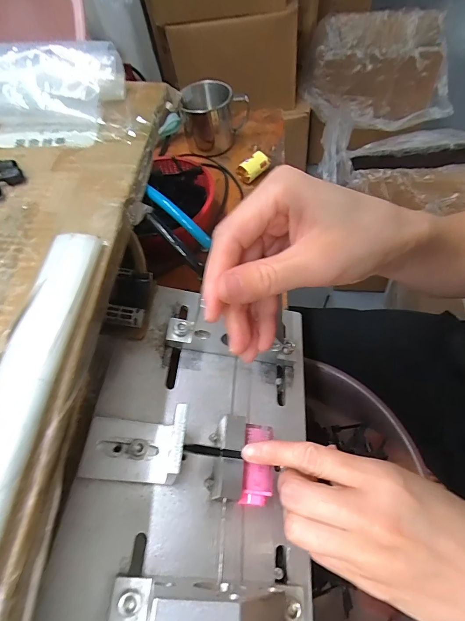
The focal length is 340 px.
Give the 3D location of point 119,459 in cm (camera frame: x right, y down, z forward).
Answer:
(-7.3, 9.7, 21.9)

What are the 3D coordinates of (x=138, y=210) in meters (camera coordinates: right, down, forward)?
(-0.064, -0.069, 0.231)

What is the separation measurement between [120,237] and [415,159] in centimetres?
92.9

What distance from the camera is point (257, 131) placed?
0.498 metres

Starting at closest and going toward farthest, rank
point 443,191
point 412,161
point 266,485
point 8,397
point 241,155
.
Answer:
1. point 8,397
2. point 266,485
3. point 241,155
4. point 443,191
5. point 412,161

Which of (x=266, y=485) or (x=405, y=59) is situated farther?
(x=405, y=59)

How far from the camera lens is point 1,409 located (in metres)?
0.148

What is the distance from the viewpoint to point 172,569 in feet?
0.657

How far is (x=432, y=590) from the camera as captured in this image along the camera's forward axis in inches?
6.23

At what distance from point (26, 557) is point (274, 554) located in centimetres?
14.8

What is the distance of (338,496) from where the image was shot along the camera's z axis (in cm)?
17.5

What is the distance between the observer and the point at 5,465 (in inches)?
5.40

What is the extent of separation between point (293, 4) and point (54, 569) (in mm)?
1481

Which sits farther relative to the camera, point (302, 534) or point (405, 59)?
point (405, 59)

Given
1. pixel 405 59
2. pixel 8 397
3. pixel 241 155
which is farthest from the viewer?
pixel 405 59

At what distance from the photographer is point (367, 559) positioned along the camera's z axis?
6.50 inches

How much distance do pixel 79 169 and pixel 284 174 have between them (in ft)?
0.550

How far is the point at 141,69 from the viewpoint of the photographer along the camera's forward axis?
148.6 centimetres

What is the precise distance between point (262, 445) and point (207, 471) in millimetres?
49

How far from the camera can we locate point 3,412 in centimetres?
14.7

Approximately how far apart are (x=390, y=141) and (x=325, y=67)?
0.431 m

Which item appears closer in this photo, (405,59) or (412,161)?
(412,161)

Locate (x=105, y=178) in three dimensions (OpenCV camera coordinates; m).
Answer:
(-0.091, -0.094, 0.240)
